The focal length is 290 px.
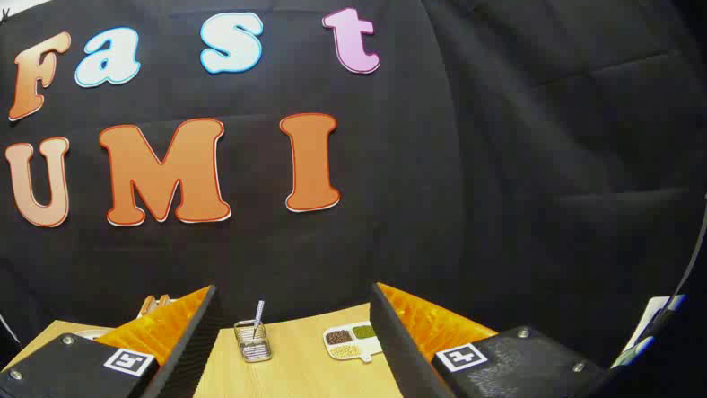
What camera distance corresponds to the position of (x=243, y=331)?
0.606 m

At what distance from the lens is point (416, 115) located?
968 millimetres

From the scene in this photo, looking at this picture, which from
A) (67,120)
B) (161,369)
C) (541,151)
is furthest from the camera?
(541,151)

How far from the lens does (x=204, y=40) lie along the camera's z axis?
0.670 metres

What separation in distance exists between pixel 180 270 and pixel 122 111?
523 mm

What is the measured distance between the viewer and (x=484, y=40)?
87.6 cm

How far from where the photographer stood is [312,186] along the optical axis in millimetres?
794

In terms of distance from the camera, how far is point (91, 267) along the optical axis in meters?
0.554

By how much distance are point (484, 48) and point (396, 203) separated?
0.735m

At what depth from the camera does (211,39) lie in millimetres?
679

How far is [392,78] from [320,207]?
1.878 feet

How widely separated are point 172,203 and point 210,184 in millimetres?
114

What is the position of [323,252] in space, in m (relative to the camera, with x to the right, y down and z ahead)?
(-0.080, 0.172, 0.818)

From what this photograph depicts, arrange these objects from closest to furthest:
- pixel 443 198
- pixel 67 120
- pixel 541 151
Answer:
pixel 67 120, pixel 541 151, pixel 443 198

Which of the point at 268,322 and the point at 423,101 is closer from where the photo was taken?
the point at 268,322

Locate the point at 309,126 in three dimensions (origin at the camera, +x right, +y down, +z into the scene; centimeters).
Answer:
(-12.1, -23.3, 79.5)

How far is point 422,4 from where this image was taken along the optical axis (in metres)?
1.031

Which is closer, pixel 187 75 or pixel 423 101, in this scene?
pixel 187 75

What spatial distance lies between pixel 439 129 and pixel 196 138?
0.797 metres

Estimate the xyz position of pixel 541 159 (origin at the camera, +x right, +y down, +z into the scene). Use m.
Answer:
(0.604, -0.118, 0.787)

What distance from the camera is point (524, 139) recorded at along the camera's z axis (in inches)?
32.65

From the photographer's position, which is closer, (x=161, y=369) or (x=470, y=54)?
(x=161, y=369)

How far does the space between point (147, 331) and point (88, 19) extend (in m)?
1.133
